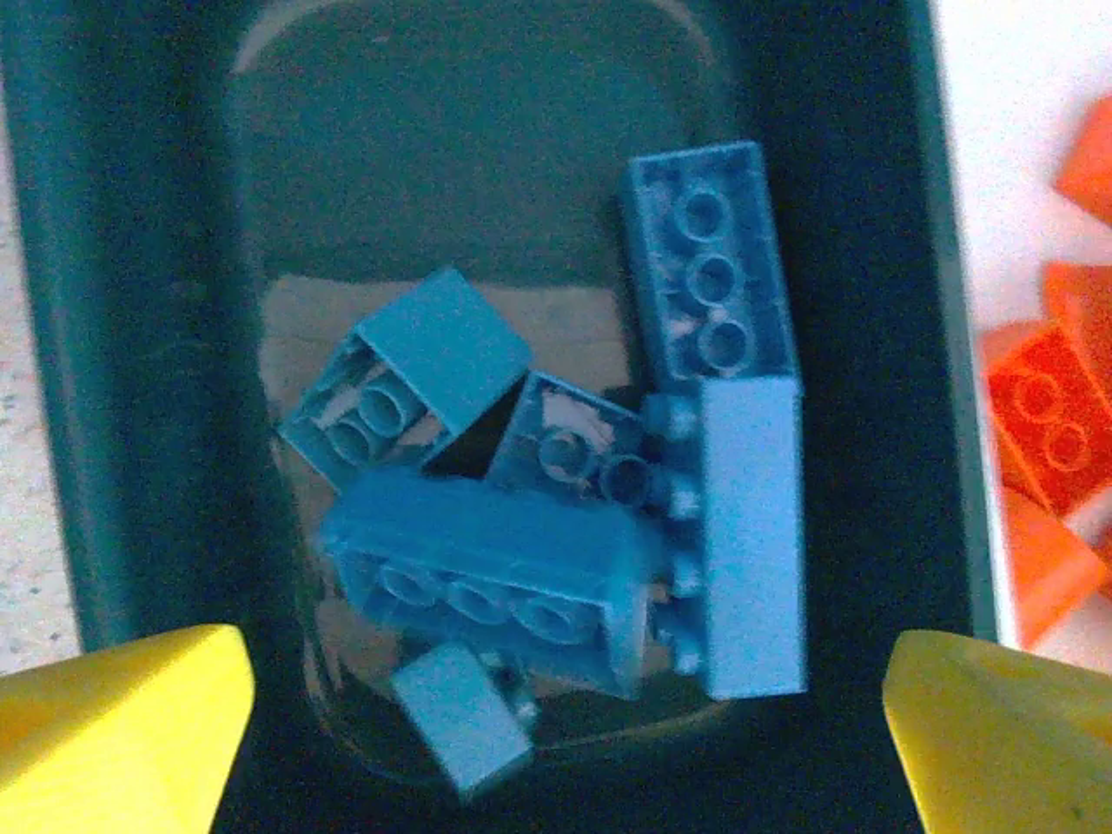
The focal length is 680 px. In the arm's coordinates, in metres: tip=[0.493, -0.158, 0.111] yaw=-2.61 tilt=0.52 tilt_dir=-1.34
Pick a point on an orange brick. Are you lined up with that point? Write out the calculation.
Orange brick: at (1052, 412)
Spot straight below the gripper: (540, 612)
Gap right in the image ≈ 0.144 m
Gap up in the image ≈ 0.037 m
Image right, in the arm's axes = (cos(yaw), sin(yaw)) = (cos(-2.61), sin(-2.61)) = (-0.862, -0.507)
Image up, in the arm's axes = (-sin(yaw), cos(yaw)) = (0.507, -0.862)
Move = gap right × image right + gap up × image up = 0.144 × (-0.862, -0.507) + 0.037 × (0.507, -0.862) = (-0.105, -0.105) m
Goal = tip + move = (0.493, -0.158) + (-0.105, -0.105) = (0.388, -0.263) m
Length of the move = √((-0.105)² + (-0.105)²) = 0.148 m
Lined up (within 0.02 m)? 0.148 ≥ 0.02, so no
